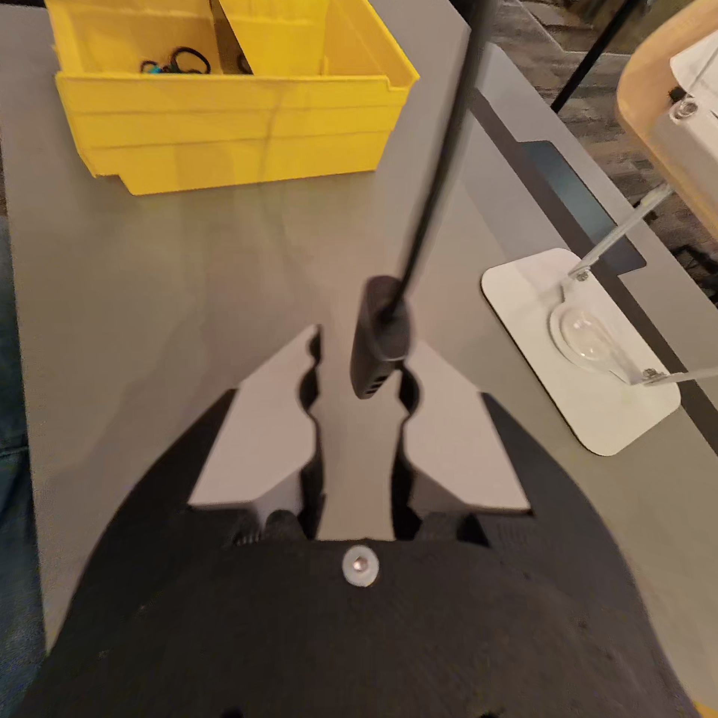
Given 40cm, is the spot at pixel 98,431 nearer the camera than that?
Yes
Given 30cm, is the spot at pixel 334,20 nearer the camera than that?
No
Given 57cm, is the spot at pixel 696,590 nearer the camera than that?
Yes
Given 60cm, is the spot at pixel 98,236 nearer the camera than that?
Yes
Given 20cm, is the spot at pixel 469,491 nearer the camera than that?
Yes
